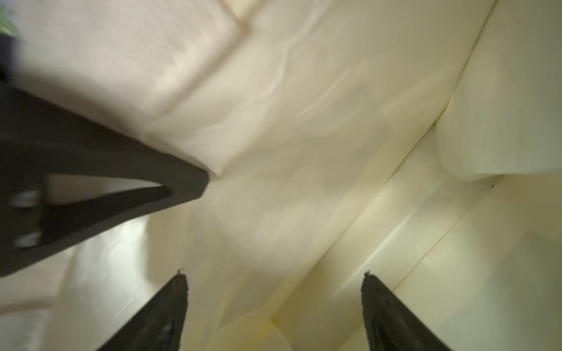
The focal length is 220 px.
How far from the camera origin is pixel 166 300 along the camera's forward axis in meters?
0.078

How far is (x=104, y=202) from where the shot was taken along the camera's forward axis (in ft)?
0.293

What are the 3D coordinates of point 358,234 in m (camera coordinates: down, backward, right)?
(0.068, -0.286, 0.096)

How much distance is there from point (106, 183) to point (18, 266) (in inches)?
1.36

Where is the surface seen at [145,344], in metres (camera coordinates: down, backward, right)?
(0.047, -0.068, -0.041)

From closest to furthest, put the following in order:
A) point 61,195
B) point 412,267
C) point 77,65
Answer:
point 77,65 < point 61,195 < point 412,267

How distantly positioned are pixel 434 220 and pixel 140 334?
0.986 ft

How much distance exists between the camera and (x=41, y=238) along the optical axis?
0.075 metres

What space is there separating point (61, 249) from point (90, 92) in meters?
0.058

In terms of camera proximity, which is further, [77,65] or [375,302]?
[375,302]

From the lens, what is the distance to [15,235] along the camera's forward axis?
0.067 meters

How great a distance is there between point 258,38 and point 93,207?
0.089 meters

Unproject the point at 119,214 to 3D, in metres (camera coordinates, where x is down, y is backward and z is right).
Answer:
(0.015, -0.090, -0.067)

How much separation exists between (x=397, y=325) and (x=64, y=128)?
0.114 meters

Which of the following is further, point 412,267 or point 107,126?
point 412,267

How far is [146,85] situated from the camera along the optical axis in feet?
0.219

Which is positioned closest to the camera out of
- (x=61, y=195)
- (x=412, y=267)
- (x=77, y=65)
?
(x=77, y=65)

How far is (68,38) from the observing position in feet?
0.173

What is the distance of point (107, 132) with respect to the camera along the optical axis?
7.2 cm

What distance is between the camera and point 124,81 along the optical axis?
0.064 metres

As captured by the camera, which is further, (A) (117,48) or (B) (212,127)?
(B) (212,127)

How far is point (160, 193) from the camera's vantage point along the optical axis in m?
0.100
